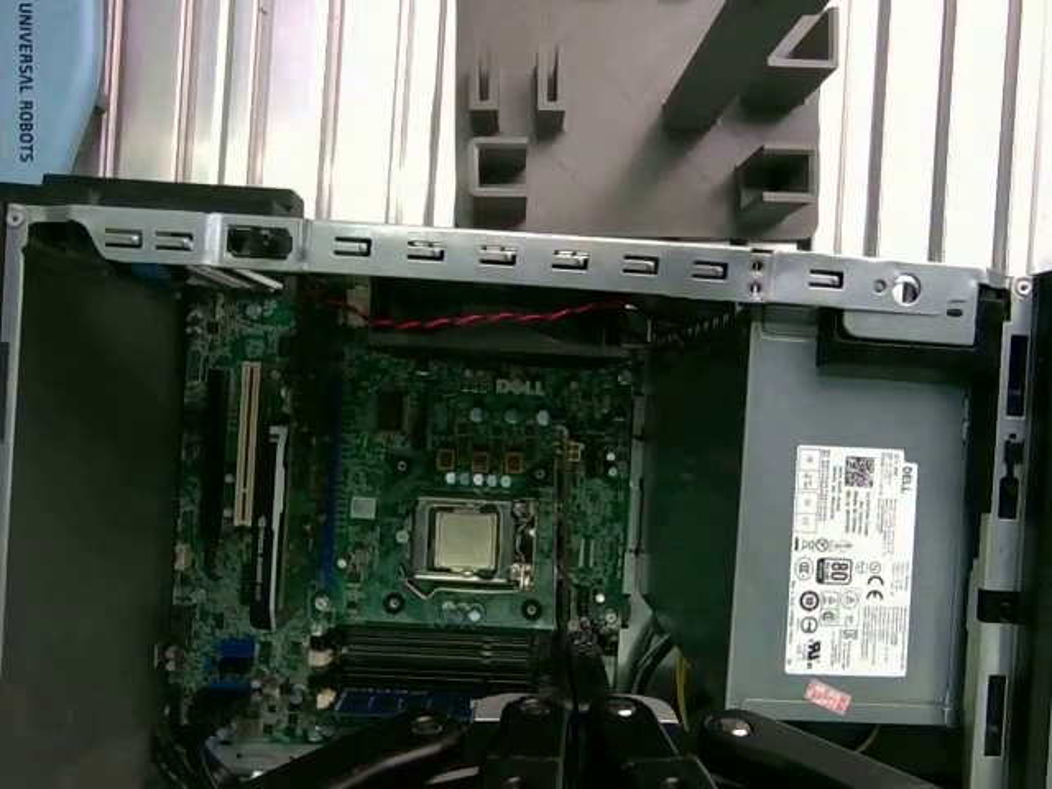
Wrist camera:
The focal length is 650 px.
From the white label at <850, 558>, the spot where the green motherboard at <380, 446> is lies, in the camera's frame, 189 millimetres left, 29 millimetres up and 134 millimetres forward.
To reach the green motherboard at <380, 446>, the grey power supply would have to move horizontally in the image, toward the left.
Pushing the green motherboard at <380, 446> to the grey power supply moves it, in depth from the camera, closer
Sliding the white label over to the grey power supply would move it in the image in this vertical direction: up.
